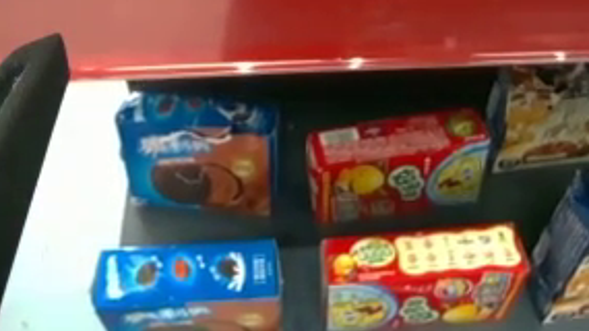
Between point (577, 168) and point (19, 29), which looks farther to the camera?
point (577, 168)

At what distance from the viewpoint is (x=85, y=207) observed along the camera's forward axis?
1.249 meters

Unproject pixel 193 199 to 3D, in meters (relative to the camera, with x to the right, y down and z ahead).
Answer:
(-0.095, 0.030, 0.632)

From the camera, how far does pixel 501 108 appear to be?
0.603m

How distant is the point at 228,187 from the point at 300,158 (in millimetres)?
76

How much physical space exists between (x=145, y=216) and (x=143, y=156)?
69mm

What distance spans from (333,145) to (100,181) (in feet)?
2.652

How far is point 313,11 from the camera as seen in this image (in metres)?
0.236

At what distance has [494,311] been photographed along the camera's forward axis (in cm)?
56.7

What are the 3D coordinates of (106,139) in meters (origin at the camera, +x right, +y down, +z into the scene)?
(-0.371, -0.053, 1.320)

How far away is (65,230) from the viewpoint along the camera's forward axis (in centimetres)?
122.7

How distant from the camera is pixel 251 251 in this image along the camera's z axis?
20.81 inches

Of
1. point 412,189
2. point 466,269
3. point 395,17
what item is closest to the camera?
point 395,17

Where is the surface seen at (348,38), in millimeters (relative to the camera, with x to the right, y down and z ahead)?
(19, -46, 241)

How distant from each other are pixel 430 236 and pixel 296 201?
152 millimetres

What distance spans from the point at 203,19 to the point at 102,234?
1.049 meters

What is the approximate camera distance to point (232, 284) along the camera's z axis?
515mm

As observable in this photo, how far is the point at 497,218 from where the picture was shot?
63.0 cm

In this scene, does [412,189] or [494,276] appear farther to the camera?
[412,189]

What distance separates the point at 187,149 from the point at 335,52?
36.4 cm

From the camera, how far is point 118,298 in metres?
0.510

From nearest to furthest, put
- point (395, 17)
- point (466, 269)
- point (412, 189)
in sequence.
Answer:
1. point (395, 17)
2. point (466, 269)
3. point (412, 189)

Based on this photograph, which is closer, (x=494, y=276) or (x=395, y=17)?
(x=395, y=17)
